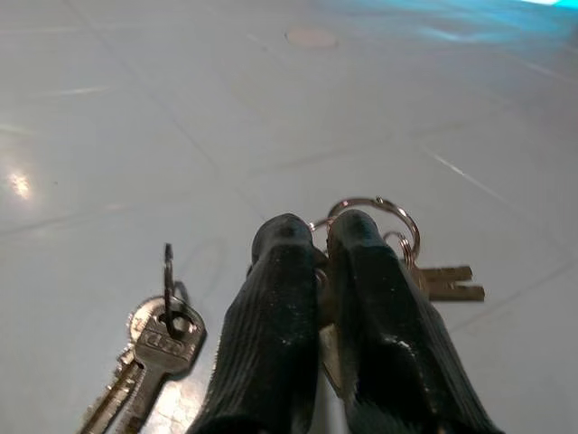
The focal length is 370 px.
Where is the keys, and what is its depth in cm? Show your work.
Pixel: (158, 339)
Edges: (129, 341), (191, 370)
Span in pixels = √((191 − 129)² + (370 − 341)²) = 68 px
Physical span ≈ 2.1 cm
Distance = focal length × physical span ÷ span in pixels = 370 × 2.1 ÷ 68 = 11.4 cm
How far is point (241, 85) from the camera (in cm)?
24.5
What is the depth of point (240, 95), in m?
0.236
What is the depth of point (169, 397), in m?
0.105
